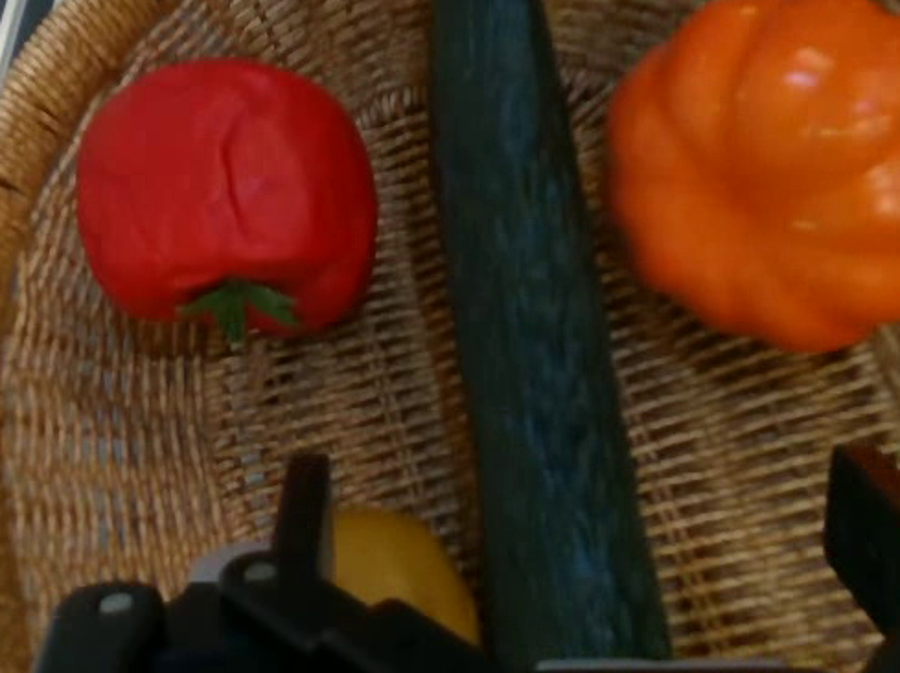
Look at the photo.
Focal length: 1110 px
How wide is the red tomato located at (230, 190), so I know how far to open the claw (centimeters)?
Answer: Close to 7.5 centimeters.
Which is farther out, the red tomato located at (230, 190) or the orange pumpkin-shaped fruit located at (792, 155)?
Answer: The red tomato is further.
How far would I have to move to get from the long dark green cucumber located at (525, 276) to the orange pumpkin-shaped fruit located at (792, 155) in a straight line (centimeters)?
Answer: It comes to 6.0 centimeters.
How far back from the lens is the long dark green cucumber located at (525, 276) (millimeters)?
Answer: Approximately 249 millimeters.
